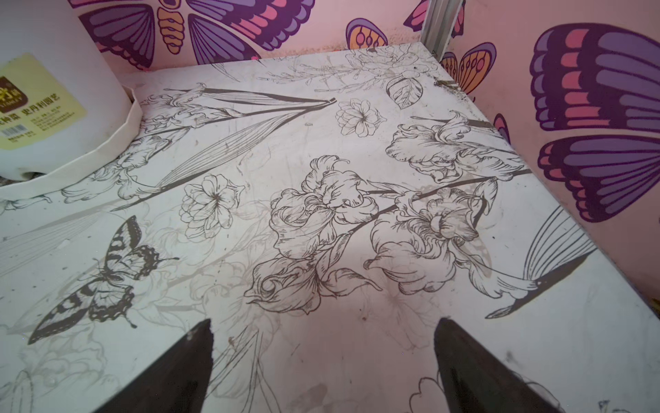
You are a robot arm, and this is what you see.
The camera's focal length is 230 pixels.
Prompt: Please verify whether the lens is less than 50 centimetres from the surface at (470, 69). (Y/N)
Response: Y.

